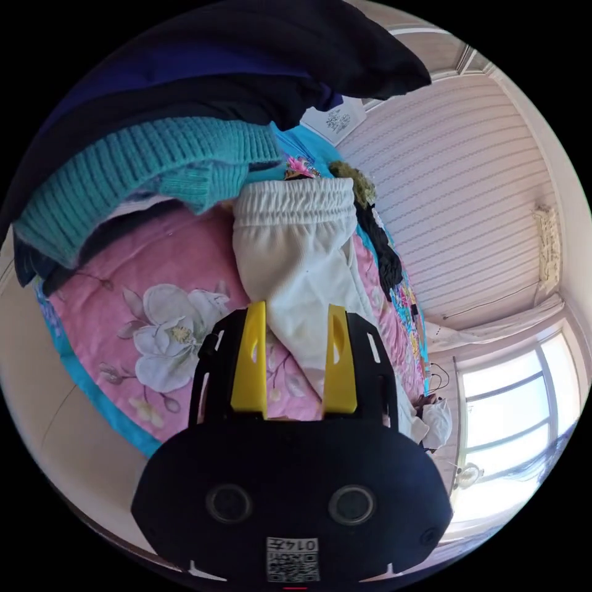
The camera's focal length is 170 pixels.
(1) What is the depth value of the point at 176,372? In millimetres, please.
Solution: 152 millimetres
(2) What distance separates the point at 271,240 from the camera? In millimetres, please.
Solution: 218 millimetres
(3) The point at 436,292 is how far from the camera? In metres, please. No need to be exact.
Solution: 1.82 metres
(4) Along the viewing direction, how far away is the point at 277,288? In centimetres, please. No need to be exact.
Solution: 22 centimetres
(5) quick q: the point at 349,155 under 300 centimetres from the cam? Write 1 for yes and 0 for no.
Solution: 1
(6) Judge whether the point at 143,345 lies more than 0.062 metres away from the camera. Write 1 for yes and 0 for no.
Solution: 1
